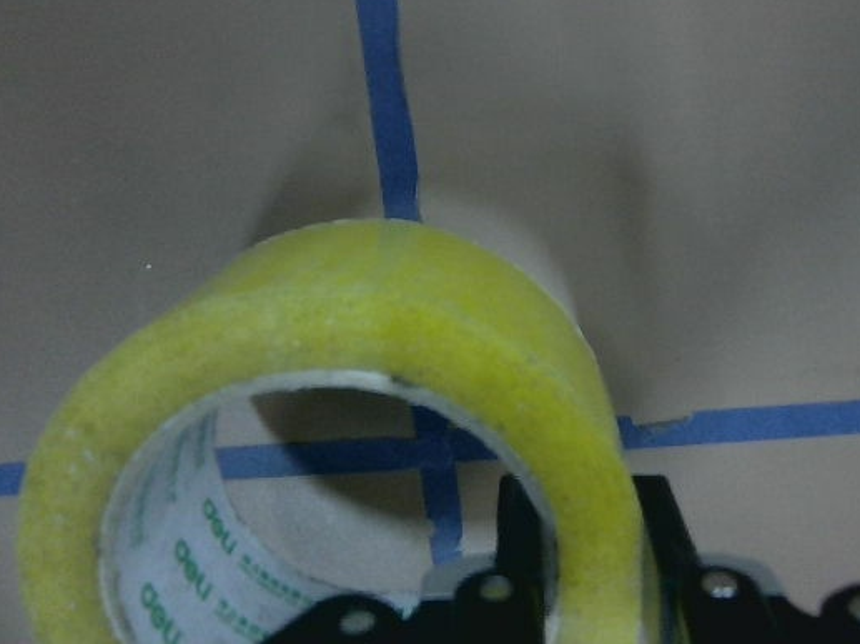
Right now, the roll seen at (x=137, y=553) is 9.2 cm from the gripper tips.
